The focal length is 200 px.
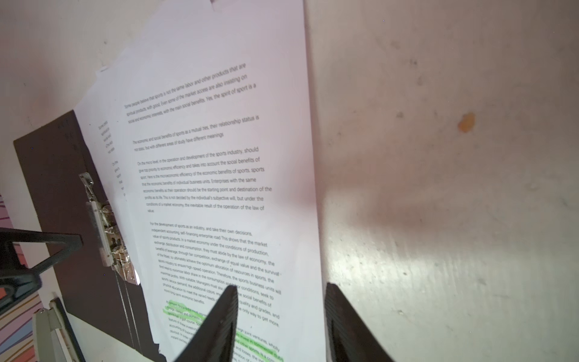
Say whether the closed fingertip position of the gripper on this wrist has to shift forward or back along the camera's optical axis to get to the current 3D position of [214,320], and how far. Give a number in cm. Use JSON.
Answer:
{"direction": "back", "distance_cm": 2.2}

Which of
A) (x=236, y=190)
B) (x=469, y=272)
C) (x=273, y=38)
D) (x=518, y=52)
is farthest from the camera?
(x=236, y=190)

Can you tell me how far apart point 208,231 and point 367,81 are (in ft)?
0.510

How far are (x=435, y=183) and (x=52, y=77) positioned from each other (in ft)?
1.326

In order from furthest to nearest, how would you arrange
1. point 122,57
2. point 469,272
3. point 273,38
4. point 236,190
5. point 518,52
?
point 122,57 → point 236,190 → point 273,38 → point 469,272 → point 518,52

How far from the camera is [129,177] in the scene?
0.211m

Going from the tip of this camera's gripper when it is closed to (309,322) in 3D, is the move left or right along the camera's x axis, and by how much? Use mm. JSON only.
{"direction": "right", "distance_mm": 23}

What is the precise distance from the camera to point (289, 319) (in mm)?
154

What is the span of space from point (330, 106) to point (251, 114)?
0.052m

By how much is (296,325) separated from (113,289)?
0.912 feet

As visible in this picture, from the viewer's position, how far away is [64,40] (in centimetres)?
22.2

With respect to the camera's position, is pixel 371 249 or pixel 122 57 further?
pixel 122 57

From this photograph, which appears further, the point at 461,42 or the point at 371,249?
the point at 371,249

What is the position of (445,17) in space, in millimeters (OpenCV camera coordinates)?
(72, -66, 88)

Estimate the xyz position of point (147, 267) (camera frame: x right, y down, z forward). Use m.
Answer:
(-0.148, 0.091, 0.228)

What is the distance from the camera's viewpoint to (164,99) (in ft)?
0.552

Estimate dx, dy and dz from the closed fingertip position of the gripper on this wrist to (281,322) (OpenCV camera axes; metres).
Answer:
(0.003, 0.053, 0.063)

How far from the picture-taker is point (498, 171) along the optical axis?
89mm

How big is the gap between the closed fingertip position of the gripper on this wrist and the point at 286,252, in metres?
0.049

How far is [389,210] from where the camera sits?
0.111m

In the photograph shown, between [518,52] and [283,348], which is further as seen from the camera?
[283,348]

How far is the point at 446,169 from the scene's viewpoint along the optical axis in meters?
0.097

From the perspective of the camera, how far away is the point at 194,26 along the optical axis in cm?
14.3

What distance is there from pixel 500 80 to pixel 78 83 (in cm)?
34.8

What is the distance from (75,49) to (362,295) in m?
0.344

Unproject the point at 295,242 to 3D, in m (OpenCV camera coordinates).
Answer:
(0.011, 0.039, 0.139)

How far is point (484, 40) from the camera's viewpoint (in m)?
0.084
